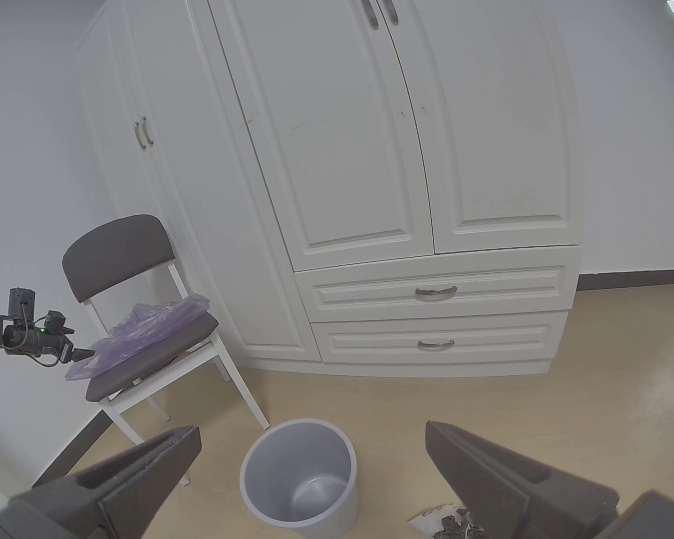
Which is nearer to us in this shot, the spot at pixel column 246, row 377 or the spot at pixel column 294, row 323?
the spot at pixel column 294, row 323

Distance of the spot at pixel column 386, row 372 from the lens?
81.3cm

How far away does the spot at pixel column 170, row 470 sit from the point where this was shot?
5.0cm

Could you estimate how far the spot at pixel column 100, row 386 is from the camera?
35.7cm

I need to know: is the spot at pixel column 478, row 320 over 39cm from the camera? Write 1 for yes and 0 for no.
1

